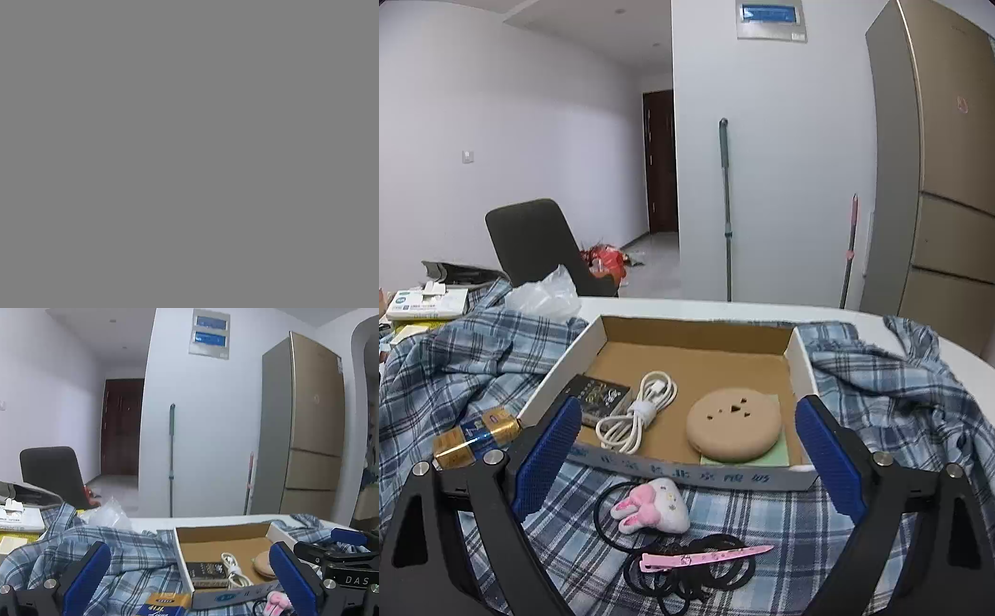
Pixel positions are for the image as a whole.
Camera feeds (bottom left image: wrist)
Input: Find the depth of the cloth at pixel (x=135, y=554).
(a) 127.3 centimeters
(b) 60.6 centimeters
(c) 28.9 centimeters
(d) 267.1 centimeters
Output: (c)
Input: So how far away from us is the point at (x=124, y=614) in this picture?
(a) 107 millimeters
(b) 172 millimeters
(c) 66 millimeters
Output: (b)
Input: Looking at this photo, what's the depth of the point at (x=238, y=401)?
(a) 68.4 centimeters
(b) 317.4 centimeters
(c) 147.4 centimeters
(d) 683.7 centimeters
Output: (c)
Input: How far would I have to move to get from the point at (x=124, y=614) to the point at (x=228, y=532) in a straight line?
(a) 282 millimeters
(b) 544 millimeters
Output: (a)
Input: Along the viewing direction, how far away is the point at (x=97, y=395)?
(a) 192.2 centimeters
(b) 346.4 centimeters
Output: (b)
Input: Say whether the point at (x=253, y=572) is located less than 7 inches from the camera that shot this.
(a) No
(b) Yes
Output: (a)
